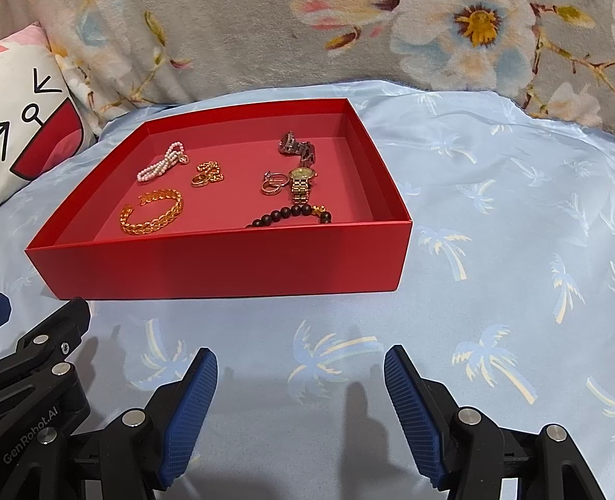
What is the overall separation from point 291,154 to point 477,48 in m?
0.327

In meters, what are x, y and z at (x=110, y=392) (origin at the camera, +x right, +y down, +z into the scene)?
(-0.104, 0.073, 0.133)

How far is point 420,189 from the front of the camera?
0.883 ft

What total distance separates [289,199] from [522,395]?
0.715 feet

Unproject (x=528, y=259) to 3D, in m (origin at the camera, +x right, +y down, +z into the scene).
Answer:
(0.162, 0.004, 0.195)

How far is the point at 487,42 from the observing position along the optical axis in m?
0.334

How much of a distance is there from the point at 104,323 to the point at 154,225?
95mm

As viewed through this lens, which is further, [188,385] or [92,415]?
[92,415]

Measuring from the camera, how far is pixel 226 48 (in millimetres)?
414

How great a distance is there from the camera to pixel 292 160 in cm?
31.7

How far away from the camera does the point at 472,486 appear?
4.6cm

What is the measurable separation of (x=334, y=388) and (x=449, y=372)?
59mm

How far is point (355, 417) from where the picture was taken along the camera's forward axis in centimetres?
12.7

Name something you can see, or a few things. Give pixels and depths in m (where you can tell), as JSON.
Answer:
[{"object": "shallow red box", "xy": [221, 262], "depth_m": 0.163}, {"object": "gold bangle", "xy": [153, 213]}, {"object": "dark bead bracelet", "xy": [294, 213]}, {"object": "grey floral blanket", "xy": [299, 3], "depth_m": 0.349}, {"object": "dark watch", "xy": [296, 143], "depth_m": 0.319}, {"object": "blue sheet", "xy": [532, 262], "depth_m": 0.192}]

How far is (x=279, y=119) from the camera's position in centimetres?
34.3

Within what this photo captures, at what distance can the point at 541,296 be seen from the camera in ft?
0.557

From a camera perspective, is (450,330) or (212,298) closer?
(450,330)

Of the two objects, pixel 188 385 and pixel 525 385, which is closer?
pixel 188 385
